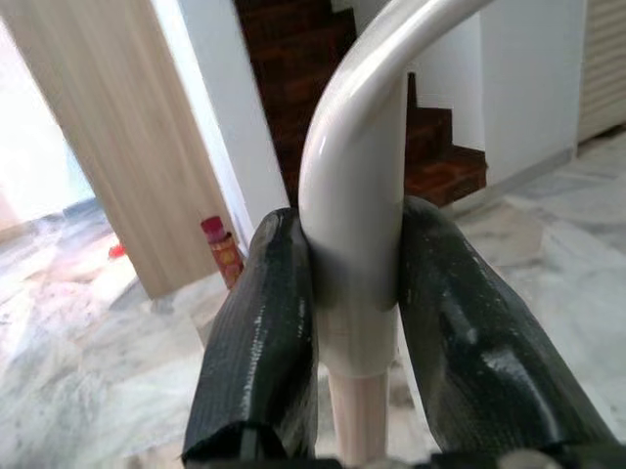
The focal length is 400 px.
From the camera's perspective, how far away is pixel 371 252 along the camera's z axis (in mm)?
78

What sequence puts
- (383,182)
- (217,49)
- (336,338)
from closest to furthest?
(383,182), (336,338), (217,49)

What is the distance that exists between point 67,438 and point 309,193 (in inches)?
54.27

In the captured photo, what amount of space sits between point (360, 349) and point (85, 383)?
148.6 cm

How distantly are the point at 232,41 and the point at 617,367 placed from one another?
122.8cm

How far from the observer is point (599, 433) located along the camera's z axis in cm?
7.8

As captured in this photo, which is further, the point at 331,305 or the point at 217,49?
the point at 217,49

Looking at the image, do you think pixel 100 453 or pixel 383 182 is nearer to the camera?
pixel 383 182

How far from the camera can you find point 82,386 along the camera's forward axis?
4.196 feet

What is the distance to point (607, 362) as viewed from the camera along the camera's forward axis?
0.924 m

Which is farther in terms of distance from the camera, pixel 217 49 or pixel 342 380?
pixel 217 49

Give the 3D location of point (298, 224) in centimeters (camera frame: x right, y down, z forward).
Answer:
(-0.3, 0.0, 8.3)

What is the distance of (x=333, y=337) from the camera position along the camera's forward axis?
0.095 m

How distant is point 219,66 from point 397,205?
3.563 feet

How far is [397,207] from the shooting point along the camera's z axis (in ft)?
0.254

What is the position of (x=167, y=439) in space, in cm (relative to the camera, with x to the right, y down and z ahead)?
(-37.4, 55.5, 102.6)

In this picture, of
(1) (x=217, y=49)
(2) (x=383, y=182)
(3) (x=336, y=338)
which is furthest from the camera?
(1) (x=217, y=49)

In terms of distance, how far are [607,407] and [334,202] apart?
1.080m

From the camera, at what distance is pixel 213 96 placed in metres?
1.065

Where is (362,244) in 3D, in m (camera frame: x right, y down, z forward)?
(0.010, 0.004, 0.076)

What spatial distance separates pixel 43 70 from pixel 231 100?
2.185ft

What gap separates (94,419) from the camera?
3.743 feet

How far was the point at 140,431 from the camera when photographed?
1065mm
